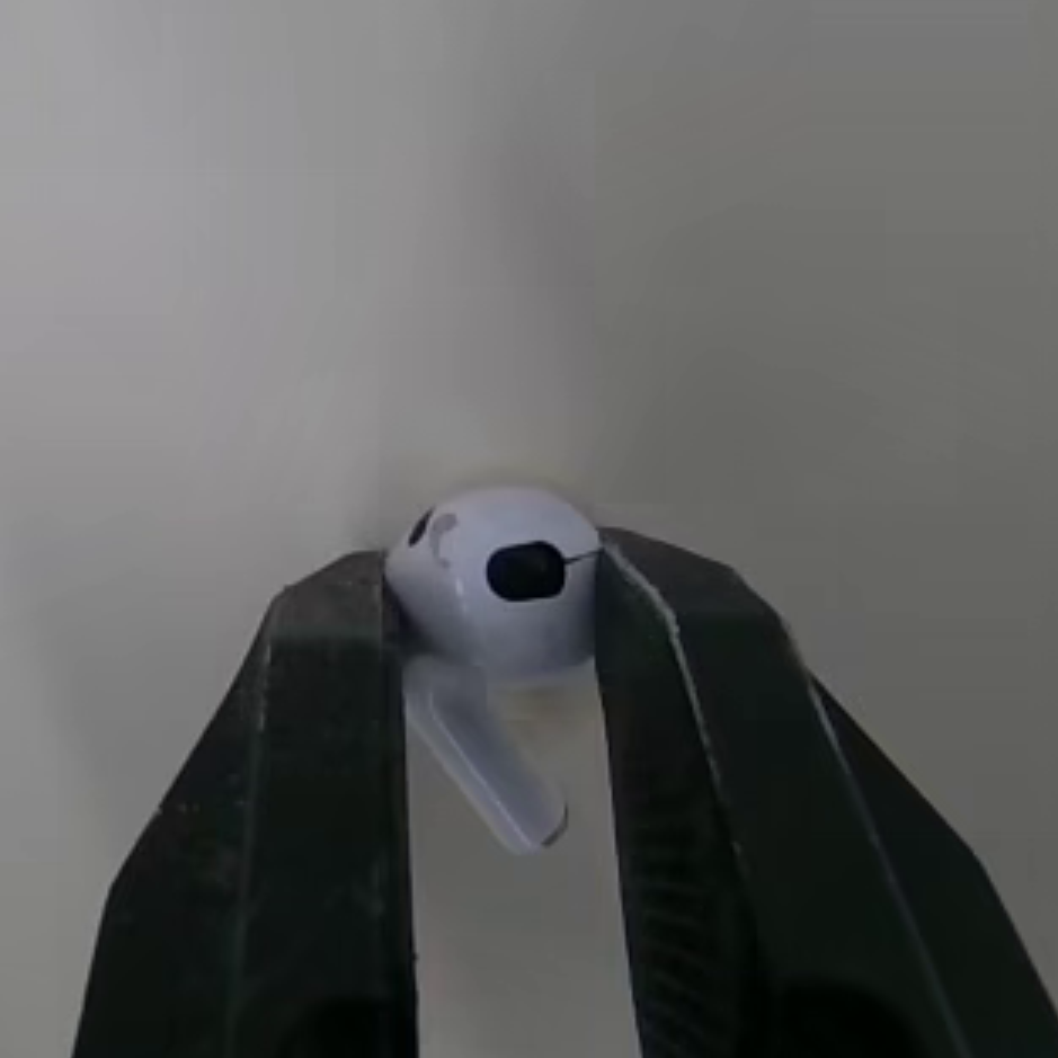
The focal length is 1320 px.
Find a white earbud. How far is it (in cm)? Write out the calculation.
Pixel: (495, 569)
Endpoints: (476, 806), (497, 489)
Span in the image = √((497 - 476)² + (806 - 489)²) = 318 px
Physical span ≈ 2.4 cm
Depth = focal length × physical span / span in the image = 1320 × 2.4 / 318 = 10.0 cm
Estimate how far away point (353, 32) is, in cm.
9.1
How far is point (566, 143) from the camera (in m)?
0.093
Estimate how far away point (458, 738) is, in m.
0.095
